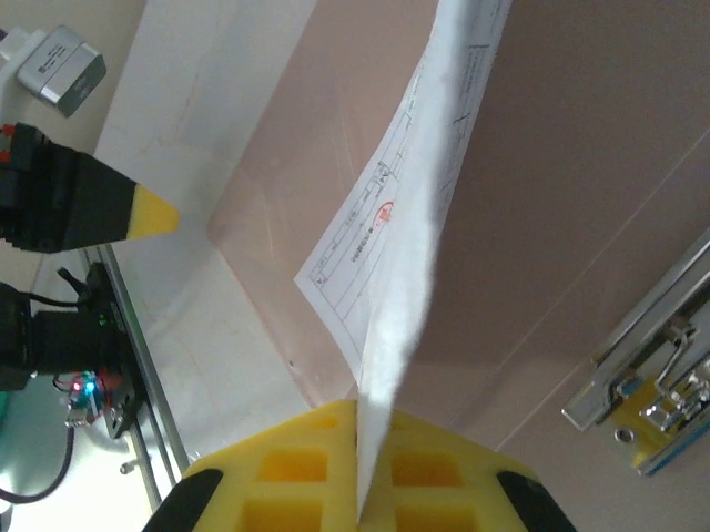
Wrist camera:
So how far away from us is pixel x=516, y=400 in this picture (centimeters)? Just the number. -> 16.8
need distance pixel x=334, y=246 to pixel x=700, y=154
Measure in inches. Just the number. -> 6.5
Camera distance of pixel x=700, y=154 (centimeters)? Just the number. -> 13.8
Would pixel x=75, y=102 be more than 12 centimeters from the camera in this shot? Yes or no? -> yes
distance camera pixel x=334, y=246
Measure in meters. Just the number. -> 0.246
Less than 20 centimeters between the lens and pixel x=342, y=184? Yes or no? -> no
